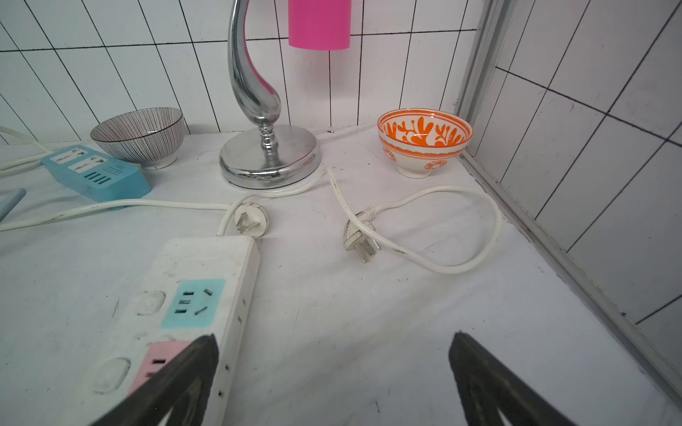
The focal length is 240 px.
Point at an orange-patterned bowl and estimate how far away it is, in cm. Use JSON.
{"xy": [425, 136], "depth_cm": 33.8}
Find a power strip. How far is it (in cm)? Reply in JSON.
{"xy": [190, 300], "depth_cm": 17.4}
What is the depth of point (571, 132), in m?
0.262
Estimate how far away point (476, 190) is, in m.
0.301
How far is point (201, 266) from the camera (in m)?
0.196
